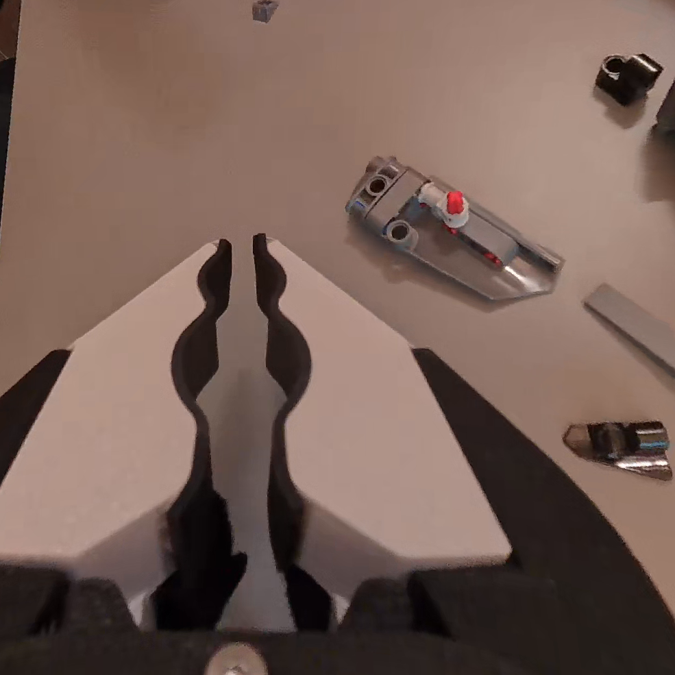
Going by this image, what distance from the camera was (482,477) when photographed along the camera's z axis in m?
0.079

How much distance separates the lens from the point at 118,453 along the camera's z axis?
7.3cm

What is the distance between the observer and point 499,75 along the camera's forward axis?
19.6 centimetres

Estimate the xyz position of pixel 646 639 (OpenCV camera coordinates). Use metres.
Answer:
(0.030, 0.030, 0.065)

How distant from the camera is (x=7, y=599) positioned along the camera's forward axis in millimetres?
56

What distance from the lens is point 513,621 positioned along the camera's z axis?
0.064m

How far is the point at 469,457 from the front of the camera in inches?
3.21

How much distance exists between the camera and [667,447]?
0.159 metres

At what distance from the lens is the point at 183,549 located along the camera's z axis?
7.3cm

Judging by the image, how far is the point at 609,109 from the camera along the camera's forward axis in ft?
0.611
